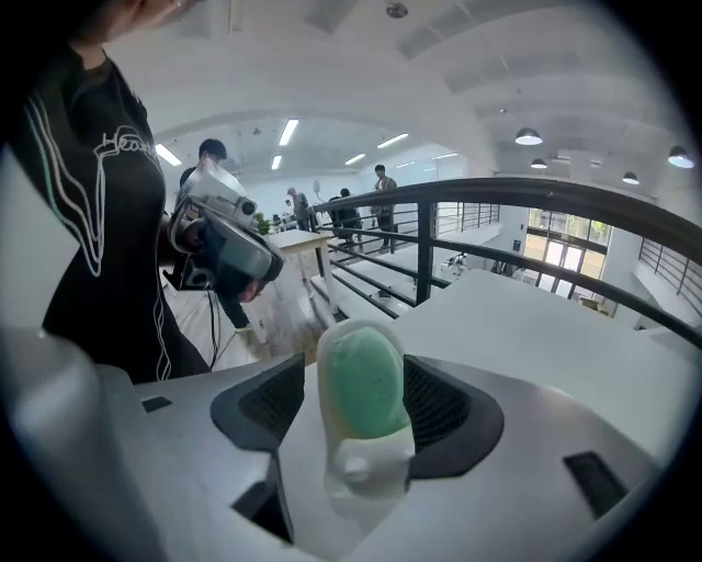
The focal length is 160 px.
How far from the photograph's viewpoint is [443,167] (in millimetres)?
3949

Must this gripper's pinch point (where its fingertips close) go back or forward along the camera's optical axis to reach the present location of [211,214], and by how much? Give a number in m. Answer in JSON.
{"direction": "forward", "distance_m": 0.027}

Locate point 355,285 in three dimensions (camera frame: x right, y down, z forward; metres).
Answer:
(0.068, 0.098, 1.763)

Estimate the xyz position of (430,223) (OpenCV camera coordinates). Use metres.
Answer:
(0.342, -0.225, 0.640)

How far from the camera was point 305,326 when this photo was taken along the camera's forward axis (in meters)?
1.51

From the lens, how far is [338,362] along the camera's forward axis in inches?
4.52

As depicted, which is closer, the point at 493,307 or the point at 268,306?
the point at 493,307

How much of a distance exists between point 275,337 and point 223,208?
58.35 inches

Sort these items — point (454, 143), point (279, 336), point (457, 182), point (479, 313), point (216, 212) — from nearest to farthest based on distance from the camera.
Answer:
point (216, 212), point (479, 313), point (457, 182), point (279, 336), point (454, 143)

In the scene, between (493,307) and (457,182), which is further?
(457,182)

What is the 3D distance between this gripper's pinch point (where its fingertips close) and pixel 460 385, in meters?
0.08

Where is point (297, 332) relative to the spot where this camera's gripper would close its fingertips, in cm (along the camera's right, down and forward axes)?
(-46.9, 45.6, 133.7)

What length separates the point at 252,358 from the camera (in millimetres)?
1168

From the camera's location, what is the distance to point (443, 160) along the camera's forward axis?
3878mm

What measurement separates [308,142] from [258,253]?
16.145ft

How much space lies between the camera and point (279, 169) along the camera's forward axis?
4.38m

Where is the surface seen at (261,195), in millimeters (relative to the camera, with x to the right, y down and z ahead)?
(-2632, -2421, 4333)

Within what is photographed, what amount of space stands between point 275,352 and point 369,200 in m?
1.32

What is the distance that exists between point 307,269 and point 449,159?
16.175 ft

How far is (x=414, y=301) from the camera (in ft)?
2.90

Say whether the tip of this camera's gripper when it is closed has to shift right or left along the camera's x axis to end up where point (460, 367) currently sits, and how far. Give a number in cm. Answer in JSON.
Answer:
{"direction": "right", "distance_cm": 5.9}

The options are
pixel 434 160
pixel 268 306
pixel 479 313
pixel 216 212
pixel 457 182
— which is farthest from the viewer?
pixel 434 160

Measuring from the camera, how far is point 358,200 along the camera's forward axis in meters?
1.00

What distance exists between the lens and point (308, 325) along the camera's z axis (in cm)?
151.8

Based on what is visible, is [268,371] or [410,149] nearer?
[268,371]

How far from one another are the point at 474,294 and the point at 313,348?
1215 millimetres

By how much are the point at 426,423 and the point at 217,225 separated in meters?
0.21
